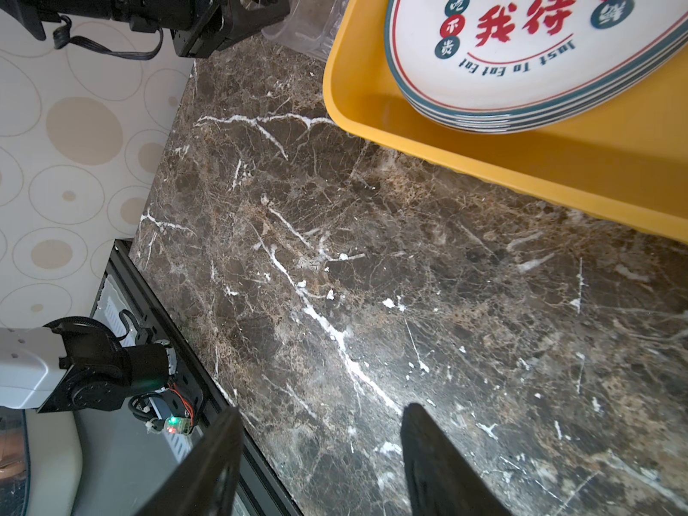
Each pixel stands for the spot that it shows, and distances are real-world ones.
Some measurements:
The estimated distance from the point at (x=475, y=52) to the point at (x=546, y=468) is 276 mm.
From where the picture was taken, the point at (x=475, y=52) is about 221 mm away.
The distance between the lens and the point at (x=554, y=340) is 208 mm.
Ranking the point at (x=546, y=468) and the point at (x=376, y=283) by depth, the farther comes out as the point at (x=376, y=283).
